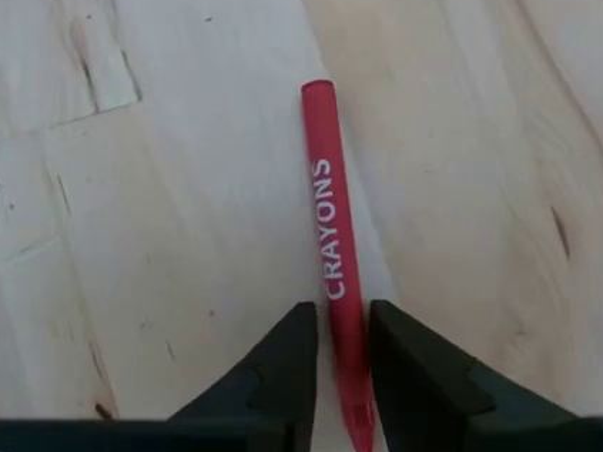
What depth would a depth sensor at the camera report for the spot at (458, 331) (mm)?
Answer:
97
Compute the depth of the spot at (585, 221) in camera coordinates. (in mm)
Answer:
97
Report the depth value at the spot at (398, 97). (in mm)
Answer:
93
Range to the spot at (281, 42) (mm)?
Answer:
91
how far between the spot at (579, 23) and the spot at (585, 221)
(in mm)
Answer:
41
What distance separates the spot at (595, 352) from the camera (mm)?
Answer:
99
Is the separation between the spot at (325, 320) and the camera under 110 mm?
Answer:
Yes.
